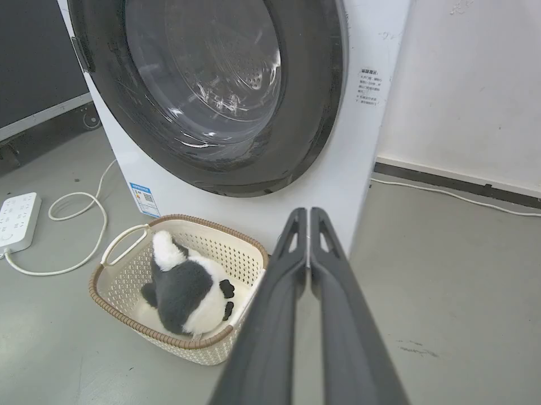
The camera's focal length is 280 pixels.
Input: Say whether the point at x=357, y=64 sits closer to the lens than the point at x=425, y=313 does. Write 1 for yes and 0 for no.
Output: 1
Input: How far from the camera would you say the point at x=164, y=387 is? Measure in cm. A rough figure will do.
Output: Approximately 52 cm.
Input: How far is the point at x=425, y=313 to the point at x=60, y=160? Measure in cm. A rough figure will do.
Output: Approximately 136 cm.
Input: Is the point at x=60, y=160 in front of the point at x=435, y=144, as seen from the camera? Write 1 for yes and 0 for no.
Output: 0
Input: Quick one: the point at x=272, y=80 or the point at x=438, y=45, which is farther out from the camera?
Output: The point at x=438, y=45.
Input: Can you measure the point at x=357, y=64 to the point at x=438, y=45? Measure in cm. A rough figure will do.
Output: Approximately 56 cm.
